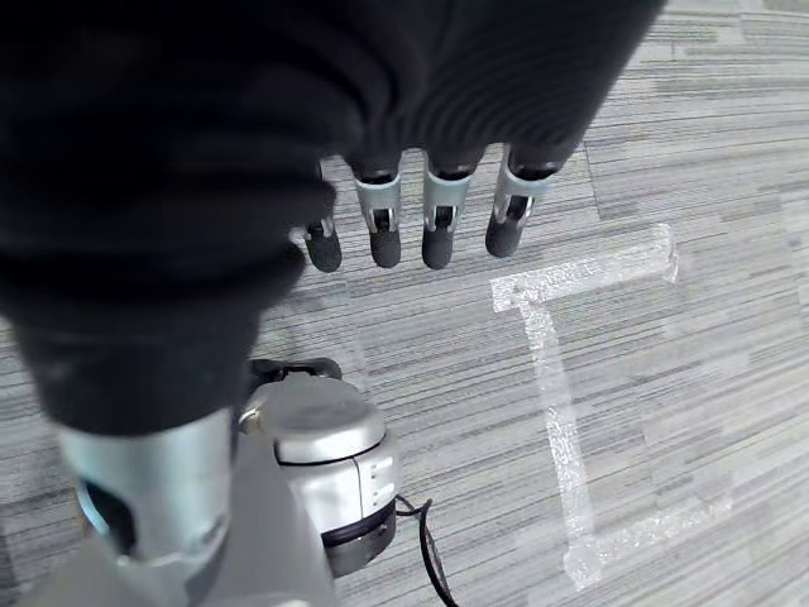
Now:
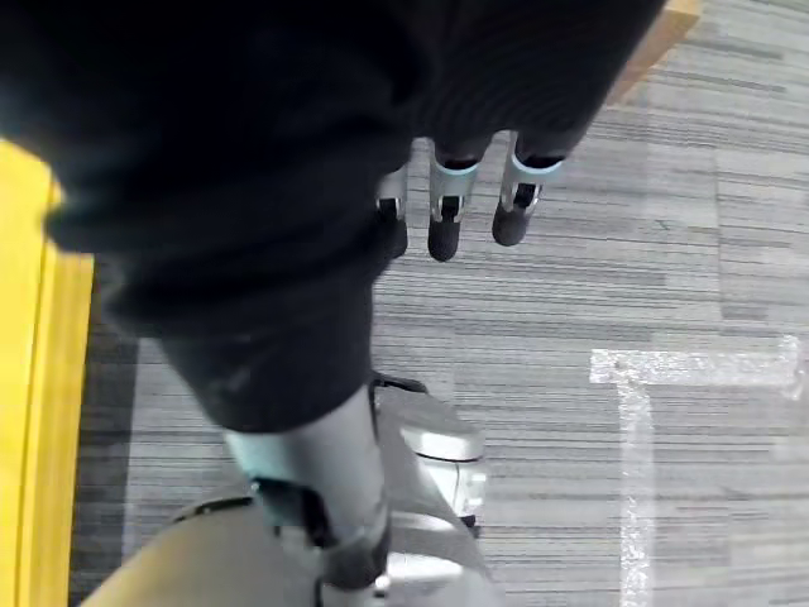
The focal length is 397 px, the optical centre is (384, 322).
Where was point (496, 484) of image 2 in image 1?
[428, 435]
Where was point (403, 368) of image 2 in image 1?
[306, 348]
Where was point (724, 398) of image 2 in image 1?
[615, 296]
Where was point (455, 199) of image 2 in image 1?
on the gripper
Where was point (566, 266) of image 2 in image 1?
hidden
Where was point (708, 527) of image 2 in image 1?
[621, 415]
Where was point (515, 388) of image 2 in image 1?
[425, 338]
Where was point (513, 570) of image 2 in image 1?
[462, 508]
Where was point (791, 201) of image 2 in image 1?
[644, 91]
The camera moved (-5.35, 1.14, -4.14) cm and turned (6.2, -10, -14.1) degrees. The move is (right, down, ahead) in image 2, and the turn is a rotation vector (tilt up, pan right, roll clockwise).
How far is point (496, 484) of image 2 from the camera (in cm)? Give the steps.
In image 1: (428, 435)
Lens distortion: small
Corrected for the turn = (428, 435) rotated by (-6.2, 10, 14.1) degrees = (466, 504)
Shift in x = 466 - 496 = -30 px
Pixels from centre = 466 - 384 = 82 px
Depth = (focal length * move right - pixels from centre * move ahead) / shift = (397 * (-5.35) - 82 * (-4.14)) / (-30) = (-2123.95 - (-339.48)) / (-30) = -1784.47 / (-30) = 59.5 cm
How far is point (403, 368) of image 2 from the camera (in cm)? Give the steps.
In image 1: (306, 348)
Lens distortion: small
Corrected for the turn = (306, 348) rotated by (-6.2, 10, 14.1) degrees = (366, 379)
Shift in x = 366 - 403 = -37 px
Pixels from centre = 366 - 384 = -18 px
Depth = (focal length * move right - pixels from centre * move ahead) / shift = (397 * (-5.35) - (-18) * (-4.14)) / (-37) = (-2123.95 - 74.52) / (-37) = -2198.47 / (-37) = 59.4 cm
